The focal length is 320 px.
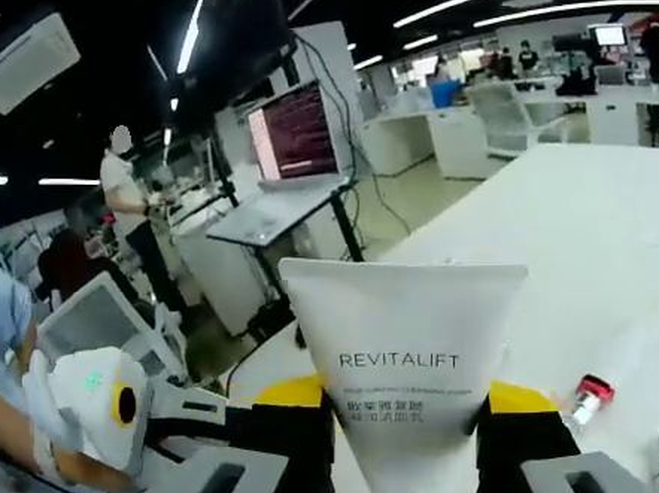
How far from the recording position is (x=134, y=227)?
1853 mm

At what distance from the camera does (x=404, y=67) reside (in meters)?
4.97

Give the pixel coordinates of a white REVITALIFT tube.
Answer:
(406,377)

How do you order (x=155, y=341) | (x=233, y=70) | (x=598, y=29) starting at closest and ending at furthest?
(x=233, y=70) → (x=155, y=341) → (x=598, y=29)

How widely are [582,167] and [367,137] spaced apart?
3.19 meters

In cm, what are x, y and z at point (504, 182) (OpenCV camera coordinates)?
(44.1, -16.6, 70.4)

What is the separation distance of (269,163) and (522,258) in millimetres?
687

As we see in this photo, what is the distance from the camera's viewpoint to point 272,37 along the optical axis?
45.5cm

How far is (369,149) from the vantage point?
367.9cm

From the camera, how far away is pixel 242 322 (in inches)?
72.22

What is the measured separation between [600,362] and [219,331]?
209.1cm

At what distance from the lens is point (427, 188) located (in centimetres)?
291.5

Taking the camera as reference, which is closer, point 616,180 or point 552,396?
point 552,396

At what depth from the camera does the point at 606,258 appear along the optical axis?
33.0 cm

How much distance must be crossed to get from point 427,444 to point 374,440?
0.057ft

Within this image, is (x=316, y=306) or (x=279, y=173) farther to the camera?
(x=279, y=173)

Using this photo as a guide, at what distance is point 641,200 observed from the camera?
1.269 ft

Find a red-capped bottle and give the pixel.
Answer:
(589,396)

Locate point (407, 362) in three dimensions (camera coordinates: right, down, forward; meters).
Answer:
(0.019, 0.030, 0.076)
